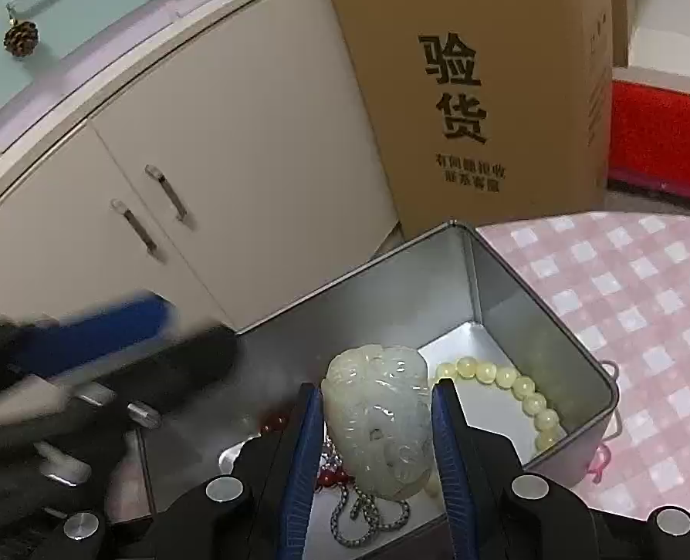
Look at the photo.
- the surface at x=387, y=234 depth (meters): 1.19
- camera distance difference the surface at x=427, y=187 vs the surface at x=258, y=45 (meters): 0.32
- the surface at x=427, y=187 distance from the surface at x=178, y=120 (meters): 0.57
